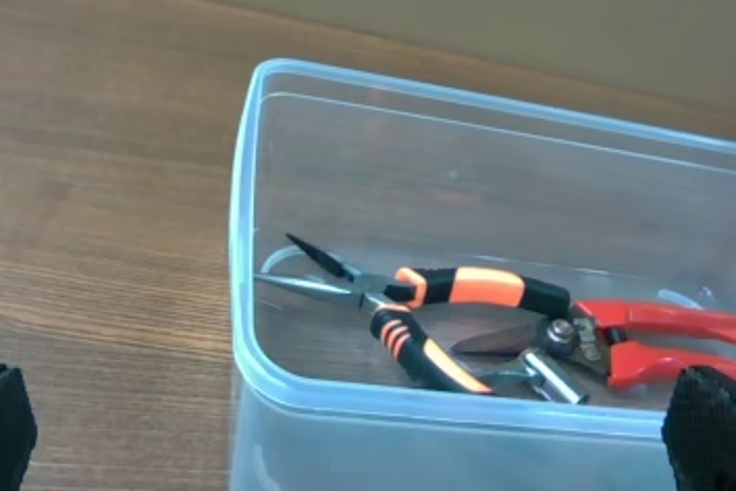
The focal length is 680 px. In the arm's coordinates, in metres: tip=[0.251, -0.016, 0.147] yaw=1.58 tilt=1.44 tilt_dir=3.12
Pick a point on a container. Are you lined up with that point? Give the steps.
Container: pixel (425, 175)
Spot straight below the gripper: below the picture
Offset right in the picture ~ 0.064 m
Offset up in the picture ~ 0.225 m
Picture right, in the arm's axes = (cos(yaw), sin(yaw)) = (cos(1.58), sin(1.58)) = (-0.009, 1.000)
Picture up, in the arm's axes = (-sin(yaw), cos(yaw)) = (-1.000, -0.009)
Move = offset right * picture right + offset up * picture up = 0.064 * (-0.009, 1.000) + 0.225 * (-1.000, -0.009) = (-0.226, 0.062) m
Target = tip + move = (0.251, -0.016) + (-0.226, 0.062) = (0.025, 0.046) m
Length of the move = sqrt((-0.226)**2 + 0.062**2) = 0.234 m
Lined up (within 0.02 m)? 0.234 >= 0.02, so no
